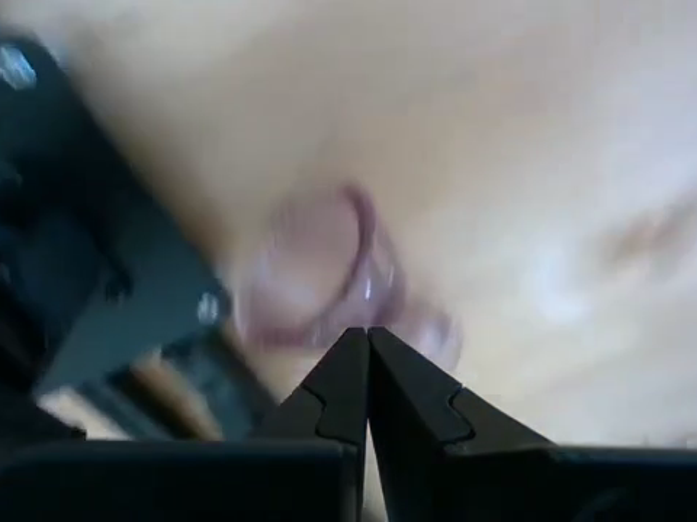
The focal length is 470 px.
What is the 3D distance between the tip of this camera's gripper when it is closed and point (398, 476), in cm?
3.7

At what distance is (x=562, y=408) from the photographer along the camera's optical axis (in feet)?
0.971

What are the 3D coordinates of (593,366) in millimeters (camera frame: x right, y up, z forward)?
(140, -61, 277)

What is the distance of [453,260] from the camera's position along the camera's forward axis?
22.3 cm

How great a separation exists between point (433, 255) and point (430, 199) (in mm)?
30

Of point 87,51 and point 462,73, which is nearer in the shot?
point 87,51

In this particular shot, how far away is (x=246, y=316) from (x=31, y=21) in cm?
14.3

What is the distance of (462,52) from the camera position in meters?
0.172

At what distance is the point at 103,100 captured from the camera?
16.4cm

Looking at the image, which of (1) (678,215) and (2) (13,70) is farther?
(1) (678,215)

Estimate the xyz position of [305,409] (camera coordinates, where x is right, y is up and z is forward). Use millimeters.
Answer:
(-6, -21, 66)

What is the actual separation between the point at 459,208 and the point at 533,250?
0.046m

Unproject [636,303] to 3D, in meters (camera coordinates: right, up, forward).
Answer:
(0.149, -0.022, 0.252)

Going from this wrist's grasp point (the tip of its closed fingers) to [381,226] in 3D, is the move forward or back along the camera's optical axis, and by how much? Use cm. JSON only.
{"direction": "forward", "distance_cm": 9.8}

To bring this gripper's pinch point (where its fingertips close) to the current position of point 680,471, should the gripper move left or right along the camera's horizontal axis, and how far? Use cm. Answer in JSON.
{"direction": "right", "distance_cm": 2.1}

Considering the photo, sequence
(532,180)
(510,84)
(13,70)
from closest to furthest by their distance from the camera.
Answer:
(13,70) < (510,84) < (532,180)

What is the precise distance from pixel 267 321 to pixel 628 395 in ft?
0.744

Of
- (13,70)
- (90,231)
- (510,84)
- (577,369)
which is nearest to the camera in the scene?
(13,70)

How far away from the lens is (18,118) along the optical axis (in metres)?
0.143

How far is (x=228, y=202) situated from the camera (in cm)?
19.3

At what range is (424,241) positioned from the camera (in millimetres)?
215

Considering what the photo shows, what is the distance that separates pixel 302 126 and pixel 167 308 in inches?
3.61

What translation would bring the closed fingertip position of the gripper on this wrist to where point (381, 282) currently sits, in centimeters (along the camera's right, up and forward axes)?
(1.2, 1.0, 11.5)

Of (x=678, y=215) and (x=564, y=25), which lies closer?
(x=564, y=25)

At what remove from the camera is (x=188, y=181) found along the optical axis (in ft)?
0.609

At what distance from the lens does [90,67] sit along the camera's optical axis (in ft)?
0.517

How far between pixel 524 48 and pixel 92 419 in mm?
259
